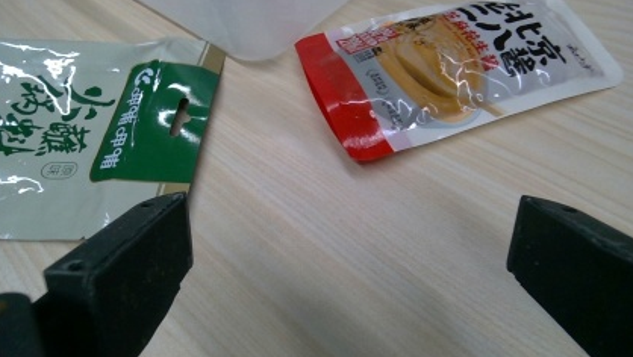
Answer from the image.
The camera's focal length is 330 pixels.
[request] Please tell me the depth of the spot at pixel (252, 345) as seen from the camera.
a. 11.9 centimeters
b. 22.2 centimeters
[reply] a. 11.9 centimeters
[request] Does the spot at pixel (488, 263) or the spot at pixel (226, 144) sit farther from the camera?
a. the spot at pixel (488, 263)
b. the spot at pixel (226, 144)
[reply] b. the spot at pixel (226, 144)
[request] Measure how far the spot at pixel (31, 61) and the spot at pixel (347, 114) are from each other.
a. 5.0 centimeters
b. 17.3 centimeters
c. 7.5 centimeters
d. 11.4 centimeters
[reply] b. 17.3 centimeters
